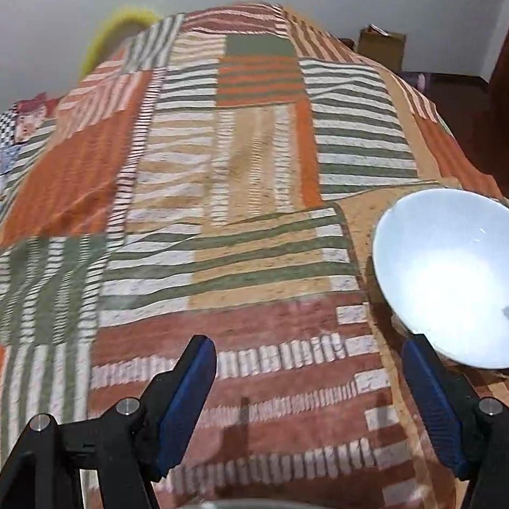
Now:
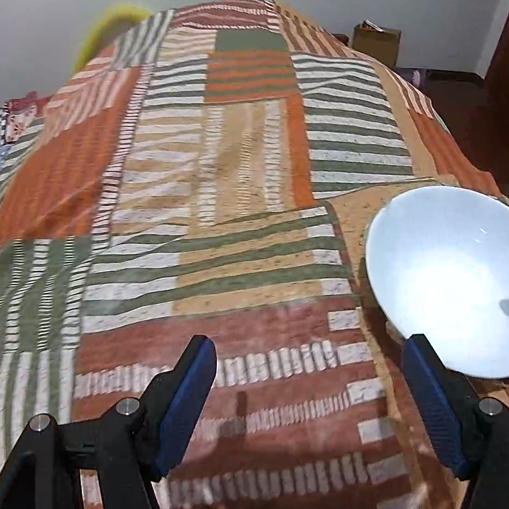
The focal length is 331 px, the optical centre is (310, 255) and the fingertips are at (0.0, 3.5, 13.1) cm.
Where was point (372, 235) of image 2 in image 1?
[379, 235]
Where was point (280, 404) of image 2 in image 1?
[291, 393]
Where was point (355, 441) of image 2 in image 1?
[363, 428]
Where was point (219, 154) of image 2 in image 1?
[231, 157]
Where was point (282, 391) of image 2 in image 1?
[293, 381]
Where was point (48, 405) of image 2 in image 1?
[63, 396]
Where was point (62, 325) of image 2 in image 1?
[79, 319]
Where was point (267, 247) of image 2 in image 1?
[279, 245]
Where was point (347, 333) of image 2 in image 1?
[355, 326]
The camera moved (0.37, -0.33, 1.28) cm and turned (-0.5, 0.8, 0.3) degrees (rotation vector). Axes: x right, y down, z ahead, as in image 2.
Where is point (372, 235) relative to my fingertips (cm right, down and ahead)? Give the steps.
Match in image 1: (379, 235)
Lens distortion: small
Without the rotation = (379, 235) rotated by (0.5, -0.8, -0.3) degrees = (374, 232)
Shift in y = 232 - 235 = -3 px, too small to triangulate
Estimated depth ≈ 20.0 cm
Right of the camera = (x - centre x) * depth / focal length = (372 - 310) * 20.0 / 331 = 3.7 cm
Down from the camera = (y - centre y) * depth / focal length = (235 - 255) * 20.0 / 331 = -1.2 cm
Offset = (right, down, depth) - fingertips = (3.7, -1.2, 20.0) - (0.0, 3.5, 13.1) = (3.7, -4.7, 6.9) cm
Would the fingertips close on that exact spot? no
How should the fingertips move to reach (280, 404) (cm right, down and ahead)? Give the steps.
Match in image 1: (291, 393)
Lens distortion: too large to triangulate
Estimated depth ≈ 17.1 cm
Right of the camera ≈ -1.7 cm
Down from the camera ≈ 8.3 cm
Offset = (right, down, depth) - fingertips = (-1.7, 8.3, 17.1) - (0.0, 3.5, 13.1) = (-1.7, 4.8, 4.0) cm
Would the fingertips close on that exact spot? no
